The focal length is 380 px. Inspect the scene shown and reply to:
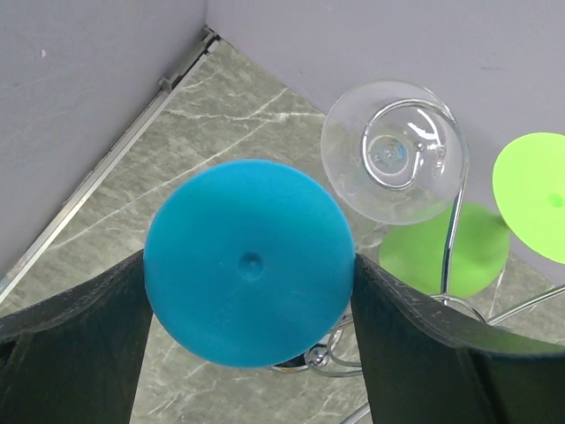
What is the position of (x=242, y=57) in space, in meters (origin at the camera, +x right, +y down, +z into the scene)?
(-0.058, -0.222, 0.548)

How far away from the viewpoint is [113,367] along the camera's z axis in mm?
101

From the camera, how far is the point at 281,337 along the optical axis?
0.134 meters

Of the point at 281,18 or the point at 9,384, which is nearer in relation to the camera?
the point at 9,384

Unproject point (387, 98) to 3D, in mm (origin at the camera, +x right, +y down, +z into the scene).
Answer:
(49, -53, 180)

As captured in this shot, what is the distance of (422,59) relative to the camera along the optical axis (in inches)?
15.99

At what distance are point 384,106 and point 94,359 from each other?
0.506ft

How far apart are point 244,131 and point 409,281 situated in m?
0.312

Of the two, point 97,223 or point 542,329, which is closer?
point 97,223

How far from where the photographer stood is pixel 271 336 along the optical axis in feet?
0.437

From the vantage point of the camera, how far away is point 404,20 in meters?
0.382

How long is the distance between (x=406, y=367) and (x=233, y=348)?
6.5 cm

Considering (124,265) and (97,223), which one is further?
(97,223)

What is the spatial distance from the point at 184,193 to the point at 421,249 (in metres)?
0.220

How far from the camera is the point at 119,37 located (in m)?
0.371

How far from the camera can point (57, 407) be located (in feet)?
0.244

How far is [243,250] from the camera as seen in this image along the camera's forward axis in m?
0.131
